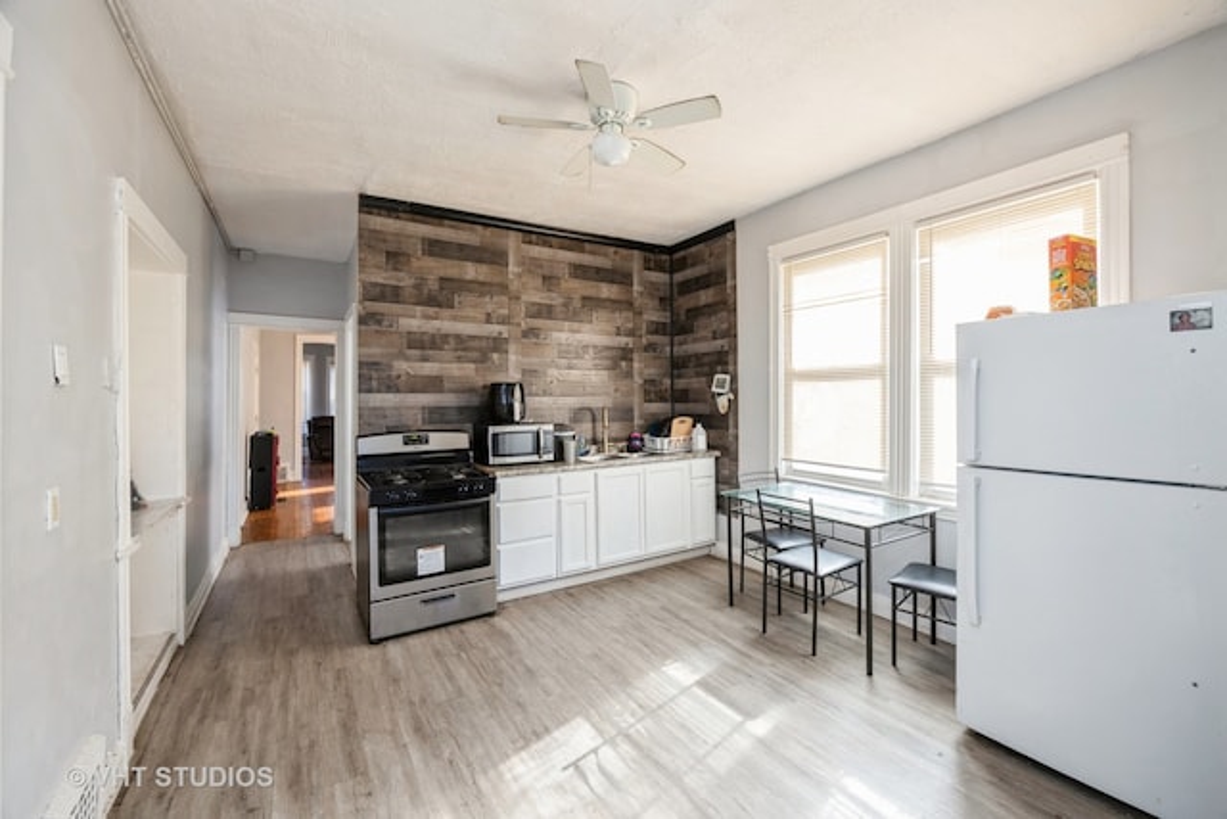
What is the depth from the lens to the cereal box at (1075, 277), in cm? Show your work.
Edge pixels: (1070, 234), (1072, 309)
Real size across the line of sight ≈ 32.4 cm
Size in the image = √((1072 - 1070)² + (309 - 234)²) = 75 px
Focal length ≈ 540 px
Distance = focal length × real size / size in the image = 540 × 32.4 / 75 = 233.3 cm
